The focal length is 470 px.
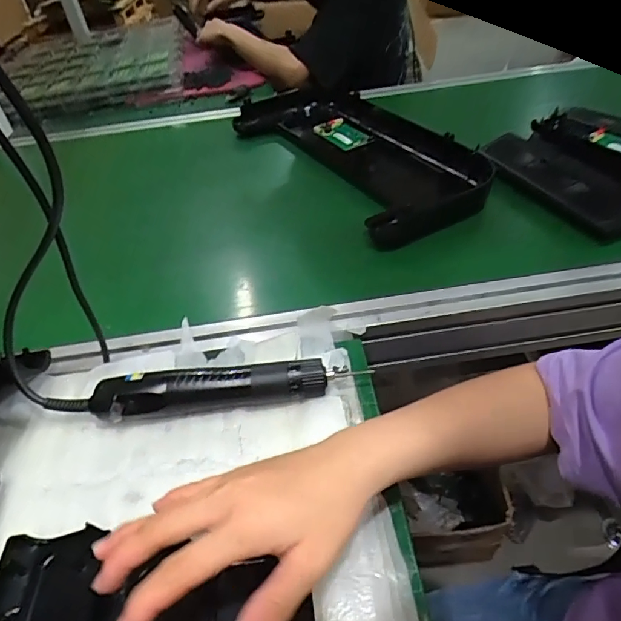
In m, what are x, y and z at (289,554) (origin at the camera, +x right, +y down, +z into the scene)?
(-0.011, 0.133, 0.256)

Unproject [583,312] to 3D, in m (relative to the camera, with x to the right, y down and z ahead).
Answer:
(0.288, 0.002, 0.497)

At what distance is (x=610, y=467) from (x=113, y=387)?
1.249 ft

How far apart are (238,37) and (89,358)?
883 millimetres

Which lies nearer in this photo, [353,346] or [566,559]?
[353,346]

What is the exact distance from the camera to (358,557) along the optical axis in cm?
31.9

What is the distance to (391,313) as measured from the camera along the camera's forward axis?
48.9 cm

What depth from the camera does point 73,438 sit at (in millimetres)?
406

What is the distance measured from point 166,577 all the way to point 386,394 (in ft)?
1.141

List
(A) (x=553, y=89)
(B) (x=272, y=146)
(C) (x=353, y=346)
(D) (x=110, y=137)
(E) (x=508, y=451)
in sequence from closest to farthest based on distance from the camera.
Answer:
(E) (x=508, y=451) → (C) (x=353, y=346) → (B) (x=272, y=146) → (D) (x=110, y=137) → (A) (x=553, y=89)

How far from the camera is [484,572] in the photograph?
1.005 m

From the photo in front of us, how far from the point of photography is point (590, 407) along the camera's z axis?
1.079ft

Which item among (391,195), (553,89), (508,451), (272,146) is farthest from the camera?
(553,89)

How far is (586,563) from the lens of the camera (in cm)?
97.7

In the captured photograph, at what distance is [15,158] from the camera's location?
31.6cm

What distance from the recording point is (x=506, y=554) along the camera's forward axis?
3.387 feet

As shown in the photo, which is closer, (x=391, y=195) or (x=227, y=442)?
(x=227, y=442)

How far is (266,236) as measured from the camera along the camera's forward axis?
85.3cm

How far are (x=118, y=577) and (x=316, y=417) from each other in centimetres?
19.0

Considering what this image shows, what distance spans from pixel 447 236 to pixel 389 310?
168 millimetres

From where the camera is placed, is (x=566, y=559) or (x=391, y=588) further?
(x=566, y=559)

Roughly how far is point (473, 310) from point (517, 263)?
20.9cm

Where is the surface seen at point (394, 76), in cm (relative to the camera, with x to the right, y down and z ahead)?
(19.7, -55.1, 111.0)
